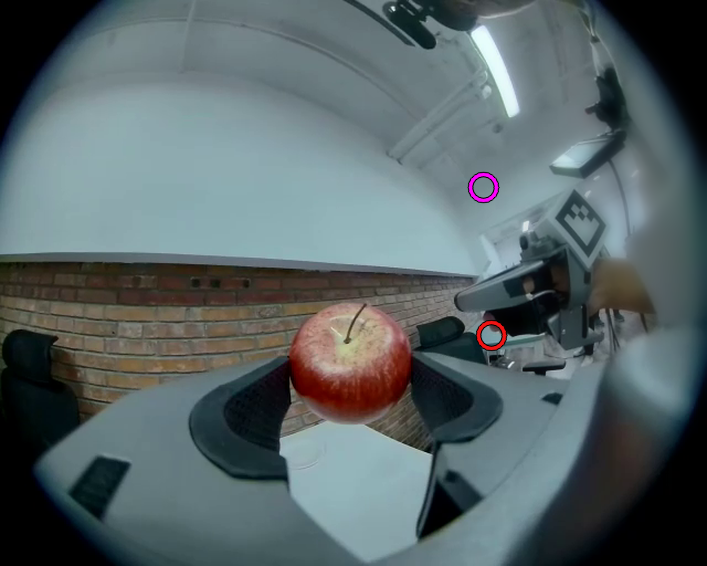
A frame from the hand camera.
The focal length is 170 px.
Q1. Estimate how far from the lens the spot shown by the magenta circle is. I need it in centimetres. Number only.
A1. 213.6

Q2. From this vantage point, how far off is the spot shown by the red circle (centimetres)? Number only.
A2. 129.0

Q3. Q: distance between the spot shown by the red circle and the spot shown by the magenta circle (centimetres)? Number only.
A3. 239.5

